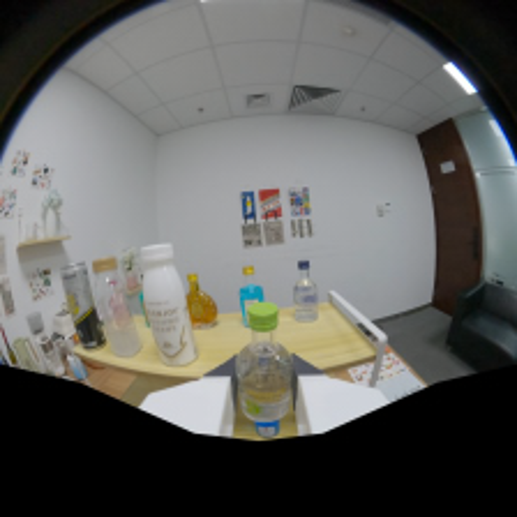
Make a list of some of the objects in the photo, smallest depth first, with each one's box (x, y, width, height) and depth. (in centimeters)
1. white bottle: [141, 245, 55, 122], 19.9 cm
2. clear glass bottle: [92, 256, 49, 102], 20.9 cm
3. clear glass bottle: [293, 261, 26, 62], 30.1 cm
4. clear glass bottle: [240, 265, 25, 60], 30.7 cm
5. clear glass bottle: [187, 272, 30, 58], 31.5 cm

